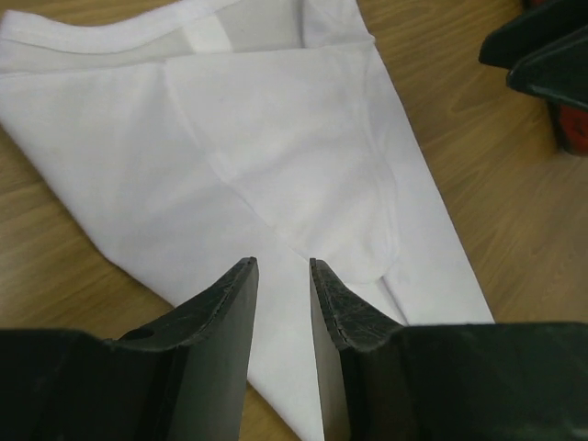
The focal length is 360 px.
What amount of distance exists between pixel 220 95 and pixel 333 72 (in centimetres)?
9.6

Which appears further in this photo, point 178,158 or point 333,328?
point 178,158

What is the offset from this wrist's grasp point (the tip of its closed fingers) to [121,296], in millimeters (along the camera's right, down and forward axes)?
(-86, 21, 38)

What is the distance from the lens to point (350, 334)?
71 millimetres

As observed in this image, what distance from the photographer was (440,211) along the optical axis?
1.116 feet

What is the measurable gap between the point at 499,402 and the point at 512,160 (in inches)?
18.42

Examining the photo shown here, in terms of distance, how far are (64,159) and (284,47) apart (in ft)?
0.51

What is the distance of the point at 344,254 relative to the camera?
273 millimetres

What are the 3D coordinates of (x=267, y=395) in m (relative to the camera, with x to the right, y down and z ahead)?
(-0.019, 0.111, 0.233)

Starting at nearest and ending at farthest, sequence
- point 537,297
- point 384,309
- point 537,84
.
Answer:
1. point 537,84
2. point 384,309
3. point 537,297

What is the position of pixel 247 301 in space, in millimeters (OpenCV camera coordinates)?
(-17, 26, 123)

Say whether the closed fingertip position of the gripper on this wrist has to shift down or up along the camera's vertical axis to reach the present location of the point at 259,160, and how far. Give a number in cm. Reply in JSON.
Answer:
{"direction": "up", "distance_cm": 5.8}

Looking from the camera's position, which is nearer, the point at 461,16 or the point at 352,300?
the point at 352,300

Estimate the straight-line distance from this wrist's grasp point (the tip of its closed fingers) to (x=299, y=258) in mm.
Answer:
101

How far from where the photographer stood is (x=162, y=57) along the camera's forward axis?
7.85 inches

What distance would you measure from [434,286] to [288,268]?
0.16 m

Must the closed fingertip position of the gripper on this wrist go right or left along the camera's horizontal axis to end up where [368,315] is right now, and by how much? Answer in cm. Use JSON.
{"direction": "right", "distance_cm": 2.3}

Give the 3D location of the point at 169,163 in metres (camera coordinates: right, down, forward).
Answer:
(-0.071, -0.035, 0.201)

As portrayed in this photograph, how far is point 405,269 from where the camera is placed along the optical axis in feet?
1.02

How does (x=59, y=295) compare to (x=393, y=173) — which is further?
(x=393, y=173)

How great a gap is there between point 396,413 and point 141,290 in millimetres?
184

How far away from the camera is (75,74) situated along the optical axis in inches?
6.92

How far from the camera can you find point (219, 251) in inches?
8.54

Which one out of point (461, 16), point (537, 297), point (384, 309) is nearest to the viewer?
point (384, 309)

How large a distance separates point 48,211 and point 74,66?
0.238 feet

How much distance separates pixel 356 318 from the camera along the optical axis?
83 mm

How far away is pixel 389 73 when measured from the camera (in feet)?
0.99
